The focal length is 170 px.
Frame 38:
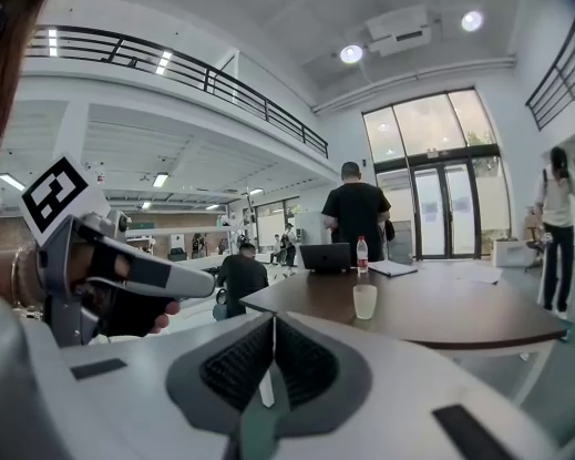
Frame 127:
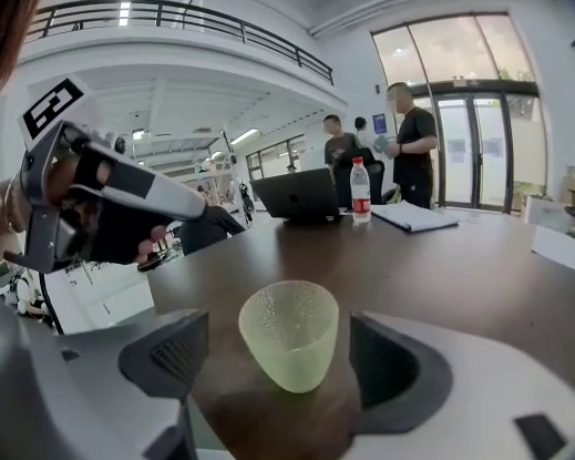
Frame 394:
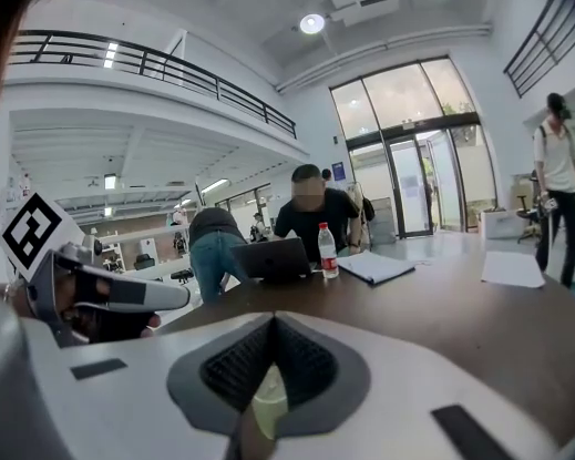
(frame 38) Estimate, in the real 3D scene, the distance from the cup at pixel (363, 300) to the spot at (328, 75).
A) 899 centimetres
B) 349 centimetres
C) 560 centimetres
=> C
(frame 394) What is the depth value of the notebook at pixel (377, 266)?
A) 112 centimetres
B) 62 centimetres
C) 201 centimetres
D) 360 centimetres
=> B
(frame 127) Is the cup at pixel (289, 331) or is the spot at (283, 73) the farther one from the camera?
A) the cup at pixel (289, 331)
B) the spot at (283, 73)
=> B
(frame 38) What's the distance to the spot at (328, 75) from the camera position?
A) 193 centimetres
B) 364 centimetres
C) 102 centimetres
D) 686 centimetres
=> B
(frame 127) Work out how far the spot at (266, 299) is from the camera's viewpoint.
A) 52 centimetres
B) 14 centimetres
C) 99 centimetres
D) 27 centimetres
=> B
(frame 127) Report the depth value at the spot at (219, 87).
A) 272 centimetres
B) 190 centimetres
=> B
